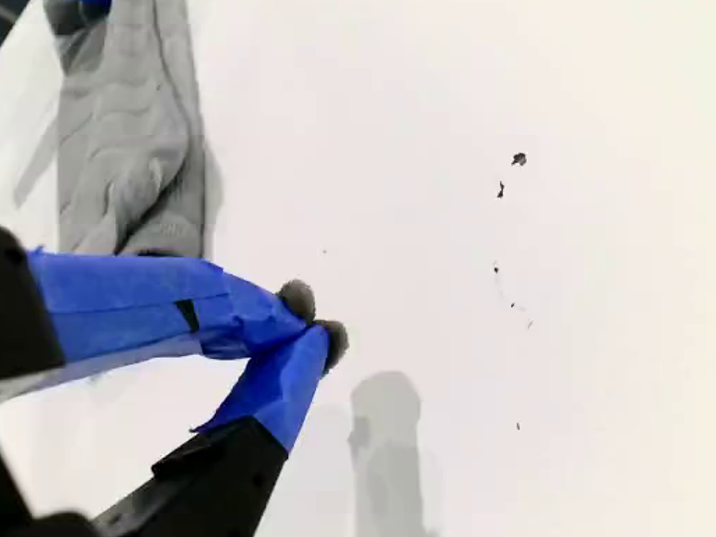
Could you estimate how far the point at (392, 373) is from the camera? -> The camera is separated from the point at (392, 373) by 16.1 cm.
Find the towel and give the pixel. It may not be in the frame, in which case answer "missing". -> (126, 145)
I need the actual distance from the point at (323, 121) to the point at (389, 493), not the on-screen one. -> The segment joining the point at (323, 121) and the point at (389, 493) has a length of 12.9 cm.
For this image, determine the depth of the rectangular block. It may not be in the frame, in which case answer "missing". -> missing
